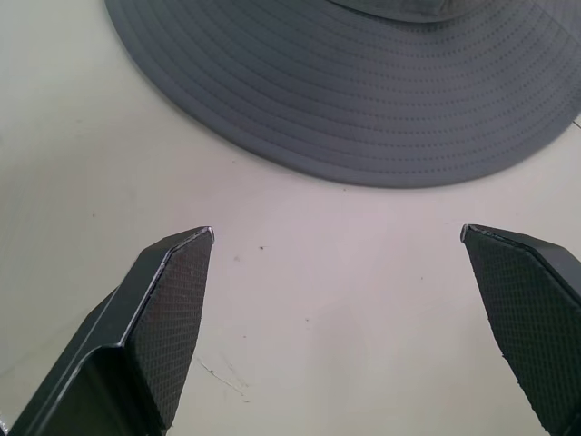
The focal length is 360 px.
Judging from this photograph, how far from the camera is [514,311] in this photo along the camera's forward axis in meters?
0.078

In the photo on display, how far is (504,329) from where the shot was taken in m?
0.082

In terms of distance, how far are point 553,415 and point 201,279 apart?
7.8 cm

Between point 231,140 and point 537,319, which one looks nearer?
point 537,319

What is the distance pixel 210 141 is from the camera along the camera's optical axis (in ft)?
0.666

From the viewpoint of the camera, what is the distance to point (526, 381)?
0.243 feet

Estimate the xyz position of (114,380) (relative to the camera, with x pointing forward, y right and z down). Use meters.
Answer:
(0.058, -0.028, 0.027)

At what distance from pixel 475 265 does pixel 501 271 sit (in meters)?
0.013

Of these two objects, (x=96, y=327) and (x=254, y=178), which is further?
(x=254, y=178)

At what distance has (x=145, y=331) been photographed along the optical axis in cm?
6.2

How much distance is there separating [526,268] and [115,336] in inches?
3.17

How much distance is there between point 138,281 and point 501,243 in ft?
0.264

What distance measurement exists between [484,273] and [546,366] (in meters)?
0.027

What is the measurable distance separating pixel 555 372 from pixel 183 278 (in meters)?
0.075

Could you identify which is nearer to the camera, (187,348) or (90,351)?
(90,351)

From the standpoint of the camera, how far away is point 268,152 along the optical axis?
0.659 ft

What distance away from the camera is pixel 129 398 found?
61 mm

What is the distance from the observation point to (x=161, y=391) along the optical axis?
0.213 ft

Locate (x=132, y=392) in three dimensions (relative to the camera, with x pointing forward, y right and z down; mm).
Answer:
(61, -26, 30)

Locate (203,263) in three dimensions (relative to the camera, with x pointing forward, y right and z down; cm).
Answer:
(9.1, -2.1, 1.2)

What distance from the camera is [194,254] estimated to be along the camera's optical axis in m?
0.083

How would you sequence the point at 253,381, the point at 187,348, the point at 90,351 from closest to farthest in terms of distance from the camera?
1. the point at 90,351
2. the point at 187,348
3. the point at 253,381

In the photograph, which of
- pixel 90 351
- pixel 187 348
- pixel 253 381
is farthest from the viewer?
pixel 253 381
